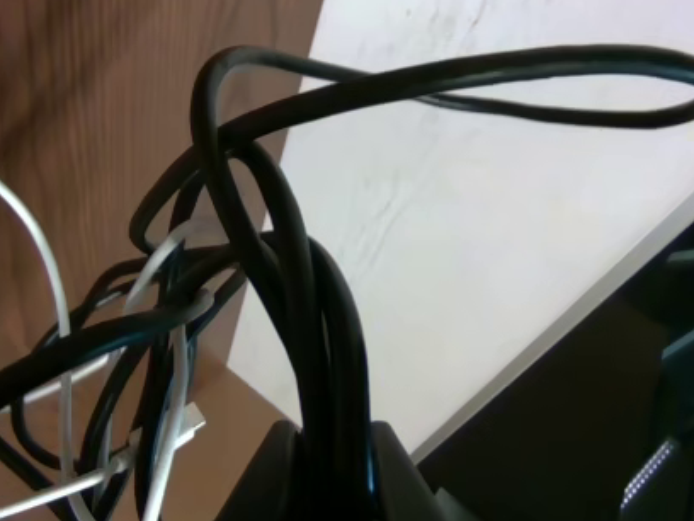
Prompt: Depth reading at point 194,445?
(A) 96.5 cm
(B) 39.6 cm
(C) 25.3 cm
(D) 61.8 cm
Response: A

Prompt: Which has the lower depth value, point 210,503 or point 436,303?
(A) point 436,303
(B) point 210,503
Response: A

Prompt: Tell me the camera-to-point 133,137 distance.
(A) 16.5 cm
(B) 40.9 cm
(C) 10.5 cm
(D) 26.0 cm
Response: B

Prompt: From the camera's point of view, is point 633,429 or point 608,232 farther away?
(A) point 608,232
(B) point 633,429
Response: B

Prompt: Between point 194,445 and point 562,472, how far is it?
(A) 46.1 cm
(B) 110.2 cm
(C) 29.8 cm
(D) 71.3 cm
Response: D

